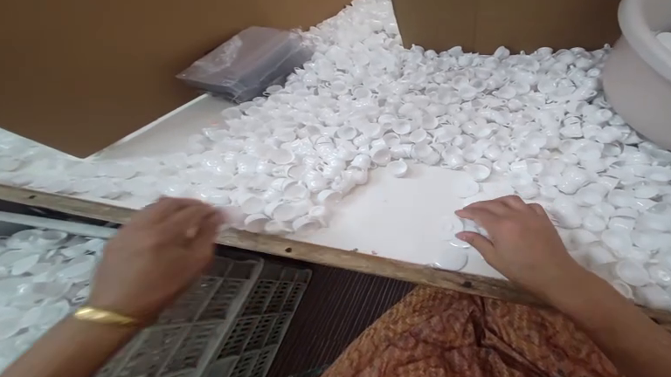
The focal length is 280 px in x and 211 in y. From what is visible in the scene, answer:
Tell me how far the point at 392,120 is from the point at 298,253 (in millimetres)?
234

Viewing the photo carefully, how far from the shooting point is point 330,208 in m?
0.363

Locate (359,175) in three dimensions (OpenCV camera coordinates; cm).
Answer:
(3.0, -2.1, 35.4)

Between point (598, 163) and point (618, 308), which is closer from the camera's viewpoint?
point (618, 308)

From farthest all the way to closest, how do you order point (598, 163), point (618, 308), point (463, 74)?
1. point (463, 74)
2. point (598, 163)
3. point (618, 308)

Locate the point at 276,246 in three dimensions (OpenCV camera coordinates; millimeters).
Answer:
(-54, 78, 338)

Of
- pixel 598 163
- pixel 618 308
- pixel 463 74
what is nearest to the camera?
pixel 618 308

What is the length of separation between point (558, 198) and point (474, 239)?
115mm

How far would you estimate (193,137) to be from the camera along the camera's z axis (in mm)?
452

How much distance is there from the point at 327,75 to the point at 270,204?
270 millimetres

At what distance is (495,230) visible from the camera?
0.255 metres

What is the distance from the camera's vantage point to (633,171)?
229 millimetres

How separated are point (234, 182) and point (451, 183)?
10.57 inches

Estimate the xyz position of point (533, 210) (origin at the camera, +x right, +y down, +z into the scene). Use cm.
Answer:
(20.6, 3.6, 25.4)

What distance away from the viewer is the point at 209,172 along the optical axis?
1.352 feet

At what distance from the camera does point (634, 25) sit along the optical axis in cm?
15.3

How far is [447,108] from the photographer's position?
350 mm

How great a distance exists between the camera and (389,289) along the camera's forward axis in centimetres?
81.9

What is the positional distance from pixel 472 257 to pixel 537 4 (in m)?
0.493

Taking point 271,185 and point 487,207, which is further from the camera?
point 271,185

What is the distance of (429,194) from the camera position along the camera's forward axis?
33.3 centimetres

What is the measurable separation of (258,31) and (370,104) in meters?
0.255
